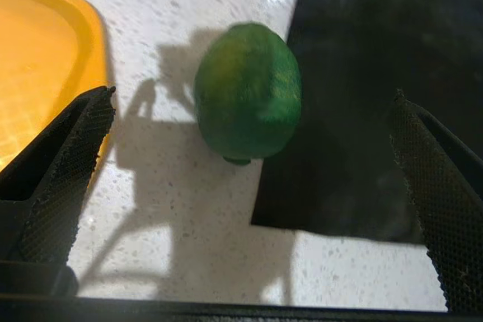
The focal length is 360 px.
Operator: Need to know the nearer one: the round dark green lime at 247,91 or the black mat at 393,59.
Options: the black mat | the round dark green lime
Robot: the round dark green lime
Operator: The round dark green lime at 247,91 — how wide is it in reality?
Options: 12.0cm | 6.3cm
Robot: 6.3cm
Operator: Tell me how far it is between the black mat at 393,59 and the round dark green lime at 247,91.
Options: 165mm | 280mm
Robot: 165mm
